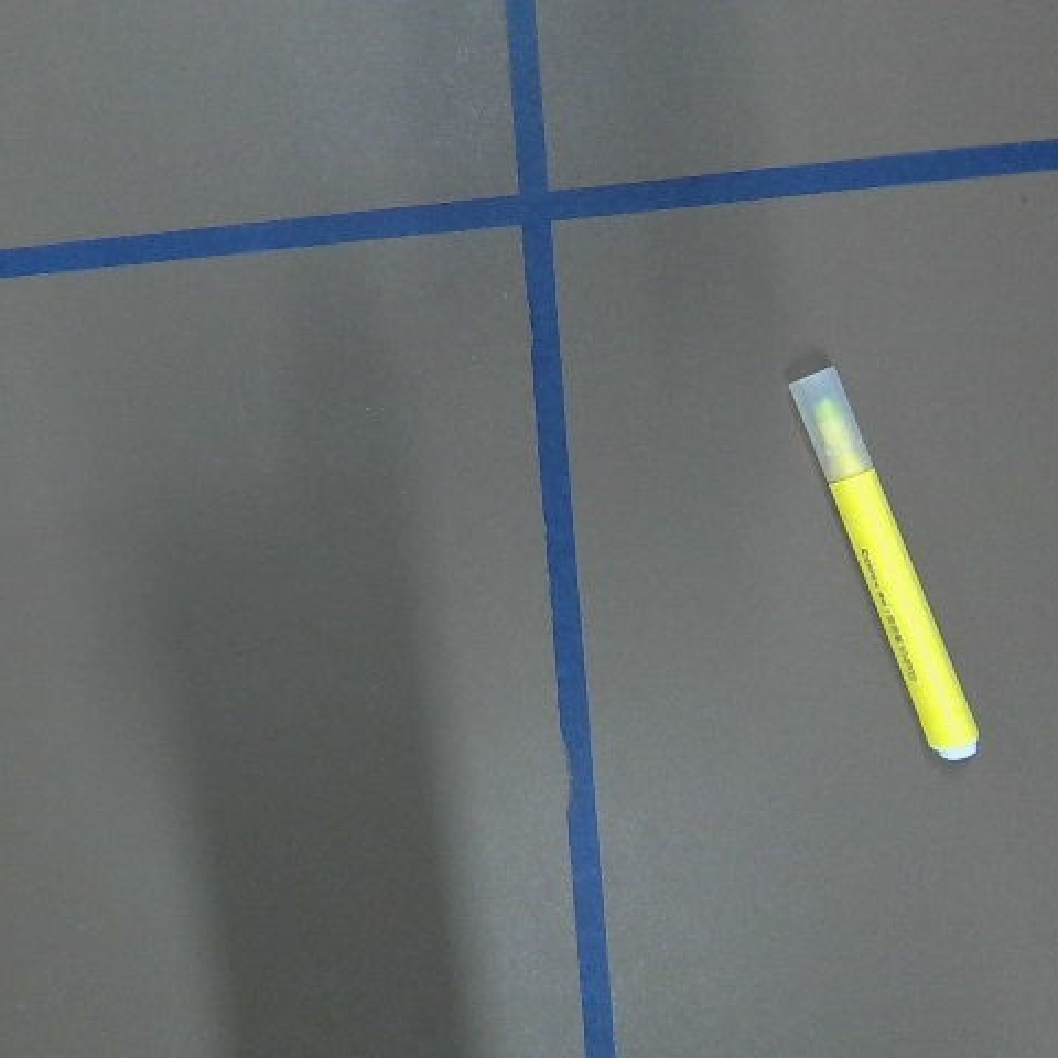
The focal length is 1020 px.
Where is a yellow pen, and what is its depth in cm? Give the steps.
Pixel: (895, 589)
Edge pixels: (811, 373), (962, 759)
Size in the image = √((962 − 811)² + (759 − 373)²) = 414 px
Actual size ≈ 13.5 cm
Distance = focal length × actual size / size in the image = 1020 × 13.5 / 414 = 33.3 cm
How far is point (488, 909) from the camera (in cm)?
35.5
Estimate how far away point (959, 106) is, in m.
0.335
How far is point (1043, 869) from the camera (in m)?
0.341
